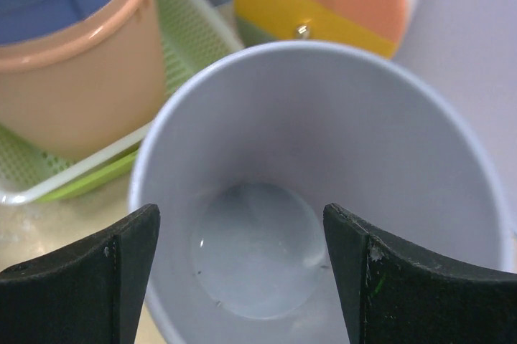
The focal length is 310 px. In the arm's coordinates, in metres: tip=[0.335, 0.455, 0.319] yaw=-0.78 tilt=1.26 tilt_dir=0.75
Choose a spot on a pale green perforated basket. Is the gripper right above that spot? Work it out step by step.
Pale green perforated basket: pixel (21, 175)
Where the gripper would land: (215, 264)
Error right in the picture ~ -0.243 m
Error up in the picture ~ 0.096 m
Picture right, in the arm's axes = (cos(yaw), sin(yaw)) = (cos(-0.78), sin(-0.78)) = (0.711, -0.703)
Picture up, in the arm's axes = (-sin(yaw), cos(yaw)) = (0.703, 0.711)
Move = error right * picture right + error up * picture up = -0.243 * (0.711, -0.703) + 0.096 * (0.703, 0.711) = (-0.105, 0.239) m
Target = tip + move = (0.335, 0.455) + (-0.105, 0.239) = (0.230, 0.694) m
Distance to move = sqrt((-0.105)**2 + 0.239**2) = 0.261 m
Lined up (within 0.02 m)? 0.261 >= 0.02, so no
